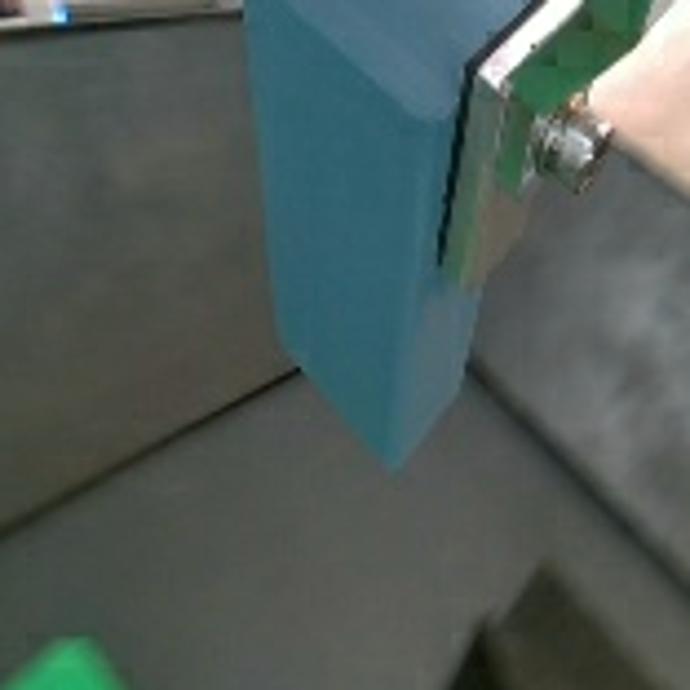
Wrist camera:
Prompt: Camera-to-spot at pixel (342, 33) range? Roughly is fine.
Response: The z-distance from the camera to the spot at pixel (342, 33) is 5 inches.

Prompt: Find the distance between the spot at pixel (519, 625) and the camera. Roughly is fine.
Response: Along the camera's viewing axis, the spot at pixel (519, 625) is 18 inches out.

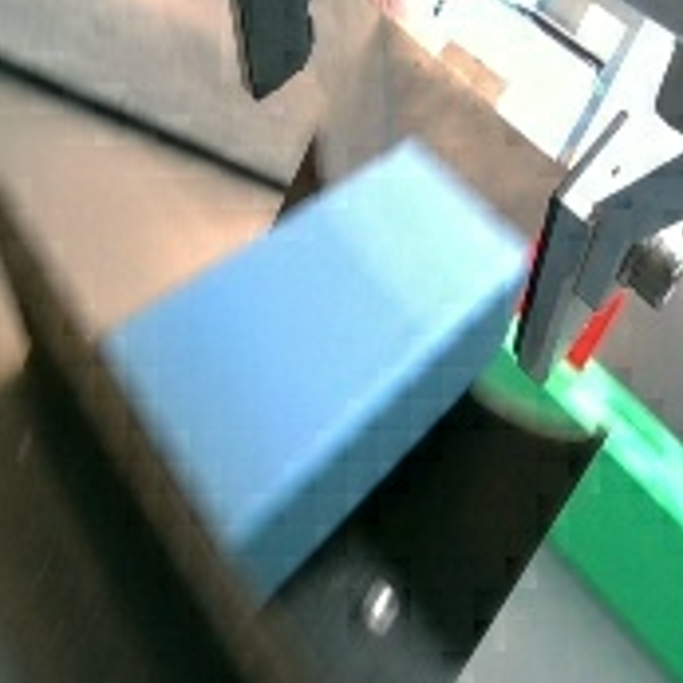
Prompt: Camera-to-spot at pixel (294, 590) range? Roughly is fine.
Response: The z-distance from the camera to the spot at pixel (294, 590) is 6 inches.

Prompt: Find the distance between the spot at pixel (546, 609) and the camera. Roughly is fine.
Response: Along the camera's viewing axis, the spot at pixel (546, 609) is 10 inches out.

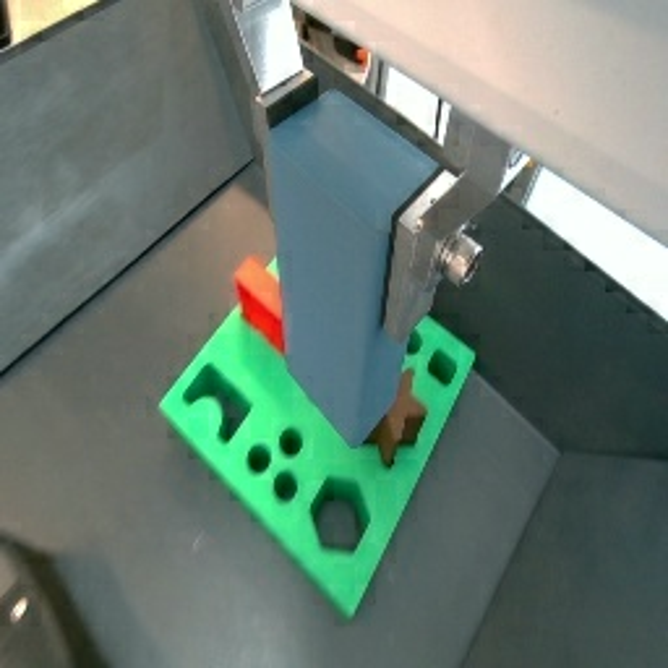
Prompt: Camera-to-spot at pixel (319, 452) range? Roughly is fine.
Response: The z-distance from the camera to the spot at pixel (319, 452) is 15 inches.

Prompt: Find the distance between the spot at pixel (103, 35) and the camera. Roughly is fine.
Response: Along the camera's viewing axis, the spot at pixel (103, 35) is 19 inches out.

